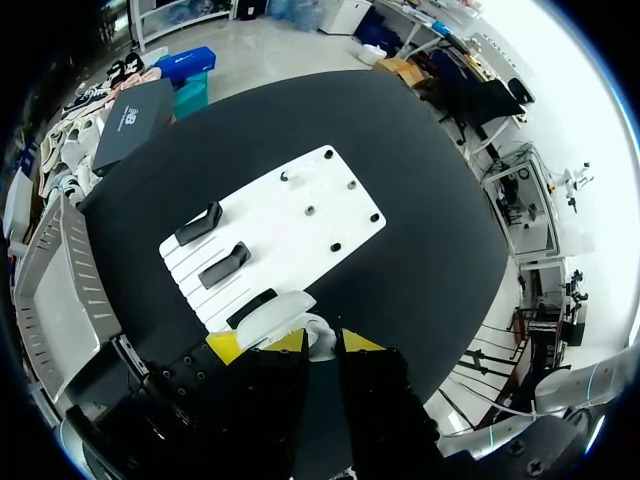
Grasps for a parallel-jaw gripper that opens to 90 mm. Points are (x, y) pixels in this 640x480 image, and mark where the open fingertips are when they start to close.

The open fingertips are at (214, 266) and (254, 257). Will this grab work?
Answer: No

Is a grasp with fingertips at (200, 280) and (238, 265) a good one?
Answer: No

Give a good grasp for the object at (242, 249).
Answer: [[217, 253], [236, 282]]

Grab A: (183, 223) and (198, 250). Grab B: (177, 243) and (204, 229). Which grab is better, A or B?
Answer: A

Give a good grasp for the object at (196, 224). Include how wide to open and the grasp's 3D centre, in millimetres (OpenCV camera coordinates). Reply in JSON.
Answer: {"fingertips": [[194, 215], [211, 241]], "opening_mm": 43, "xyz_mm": [-152, -28, 231]}

